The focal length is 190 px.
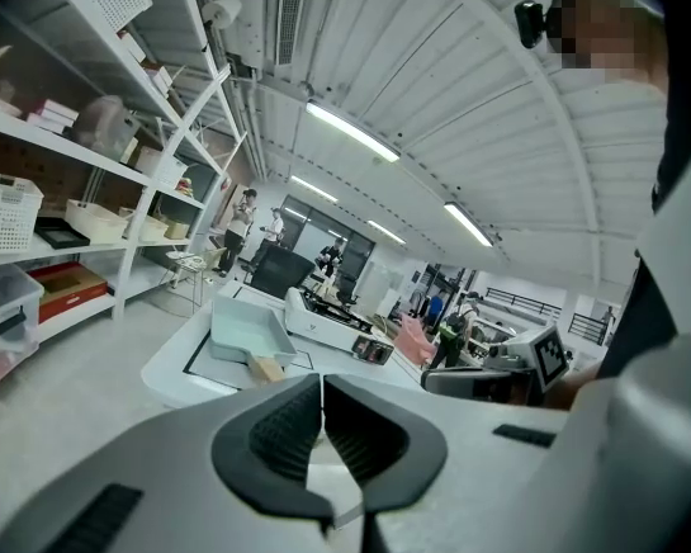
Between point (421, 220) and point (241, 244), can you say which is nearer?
point (241, 244)

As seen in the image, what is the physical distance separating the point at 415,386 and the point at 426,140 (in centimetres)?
258.3

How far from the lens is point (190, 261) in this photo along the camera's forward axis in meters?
1.440

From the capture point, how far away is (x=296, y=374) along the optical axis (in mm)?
314

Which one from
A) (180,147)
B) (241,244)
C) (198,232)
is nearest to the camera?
(180,147)

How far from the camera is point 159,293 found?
4.614 ft

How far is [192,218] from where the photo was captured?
1661 millimetres

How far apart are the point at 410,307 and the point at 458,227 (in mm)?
2591

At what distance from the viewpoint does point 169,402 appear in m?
0.137

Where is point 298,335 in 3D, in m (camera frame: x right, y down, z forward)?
(-0.124, 0.159, 0.488)

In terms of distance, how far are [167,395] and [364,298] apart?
5.572 meters

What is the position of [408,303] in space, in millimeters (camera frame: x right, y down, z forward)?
(1810, 764, 5351)

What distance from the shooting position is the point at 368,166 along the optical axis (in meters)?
3.122

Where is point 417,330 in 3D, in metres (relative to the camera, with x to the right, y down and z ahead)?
(1.291, 0.941, 3.257)

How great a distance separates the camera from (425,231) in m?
4.628

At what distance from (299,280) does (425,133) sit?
2.191m

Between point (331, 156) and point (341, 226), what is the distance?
1.834m

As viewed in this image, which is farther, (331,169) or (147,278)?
(331,169)

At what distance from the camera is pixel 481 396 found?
0.170 metres

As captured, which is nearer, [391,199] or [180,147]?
[180,147]

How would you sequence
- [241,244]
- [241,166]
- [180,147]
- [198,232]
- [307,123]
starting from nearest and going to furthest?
[180,147]
[198,232]
[307,123]
[241,244]
[241,166]

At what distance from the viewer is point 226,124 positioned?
136.7 cm

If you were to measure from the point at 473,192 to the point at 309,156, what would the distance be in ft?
9.828
